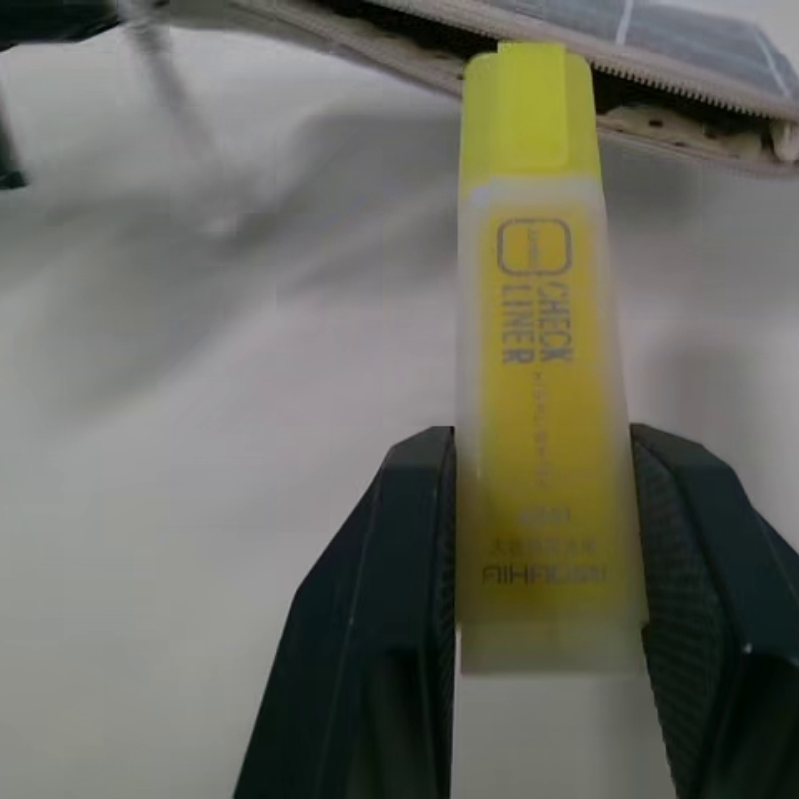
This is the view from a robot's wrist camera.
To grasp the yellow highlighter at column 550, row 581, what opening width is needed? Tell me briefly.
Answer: The yellow highlighter at column 550, row 581 measures 2.2 cm across.
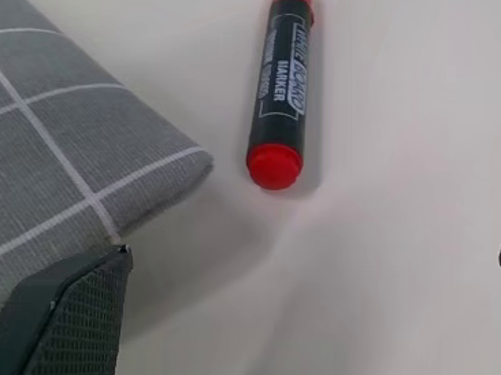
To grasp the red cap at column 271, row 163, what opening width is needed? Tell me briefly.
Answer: The red cap at column 271, row 163 measures 1.7 cm across.
